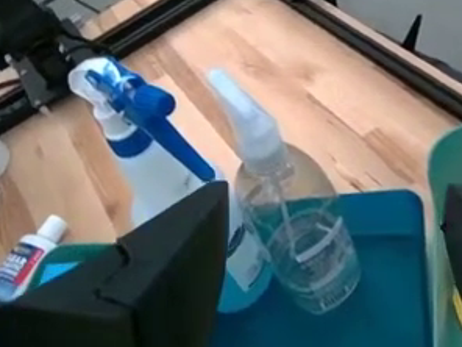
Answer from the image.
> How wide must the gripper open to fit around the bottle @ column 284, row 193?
6.9 centimeters
